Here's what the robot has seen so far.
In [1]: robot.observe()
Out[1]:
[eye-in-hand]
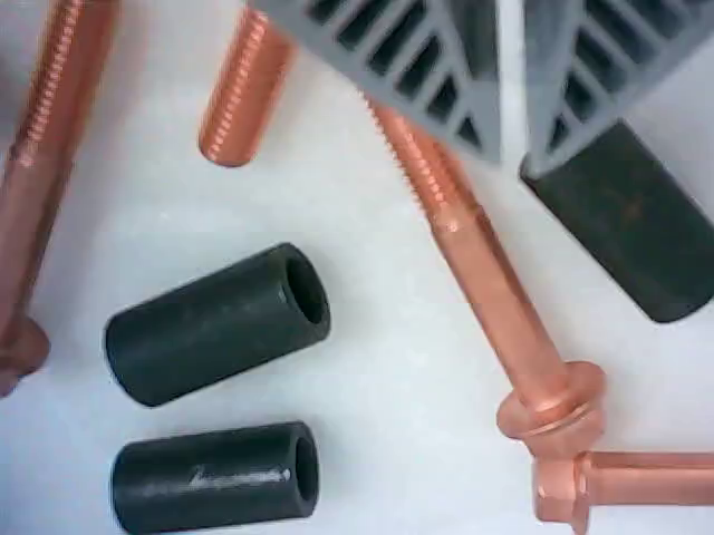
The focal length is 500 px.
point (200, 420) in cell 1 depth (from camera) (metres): 0.16
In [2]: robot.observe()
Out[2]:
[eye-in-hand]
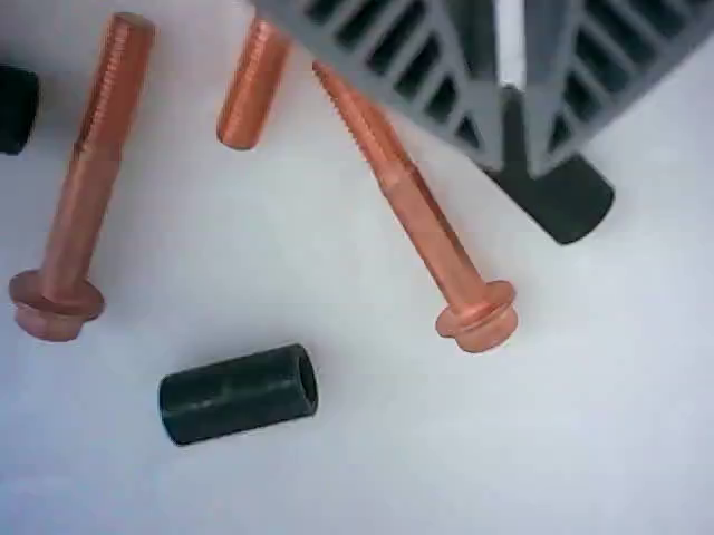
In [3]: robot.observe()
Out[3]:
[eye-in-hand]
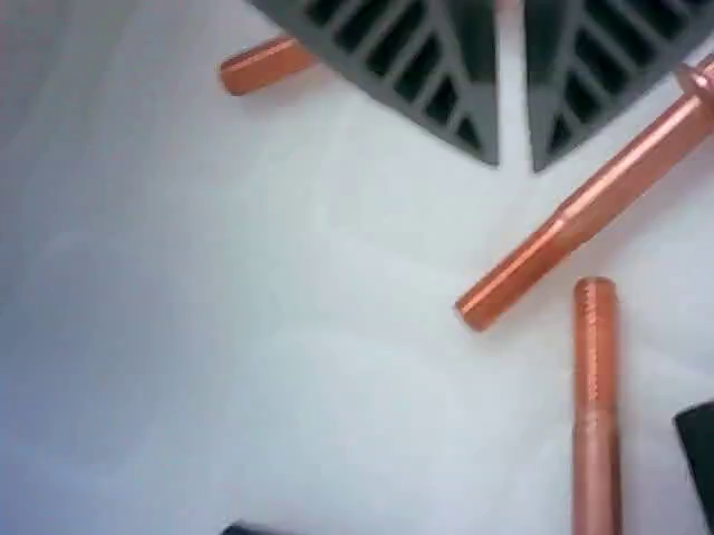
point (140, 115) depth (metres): 0.21
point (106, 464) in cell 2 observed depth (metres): 0.21
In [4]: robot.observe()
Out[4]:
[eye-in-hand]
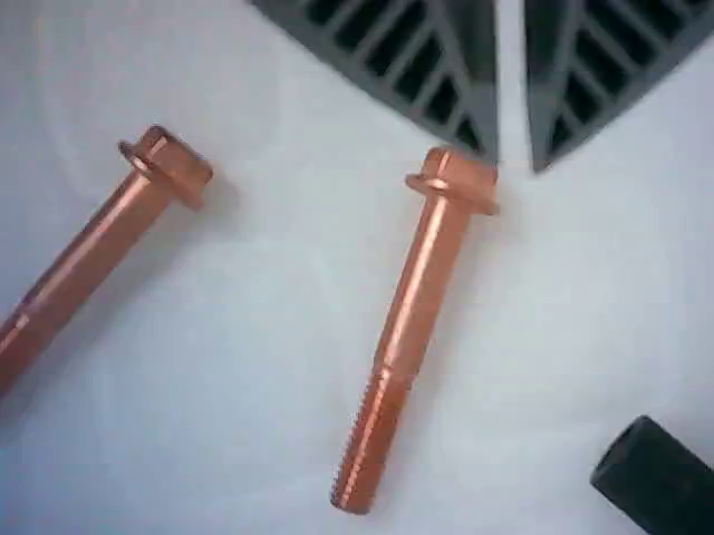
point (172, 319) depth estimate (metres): 0.24
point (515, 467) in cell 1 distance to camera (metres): 0.15
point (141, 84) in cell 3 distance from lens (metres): 0.20
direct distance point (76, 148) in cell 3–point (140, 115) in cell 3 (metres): 0.03
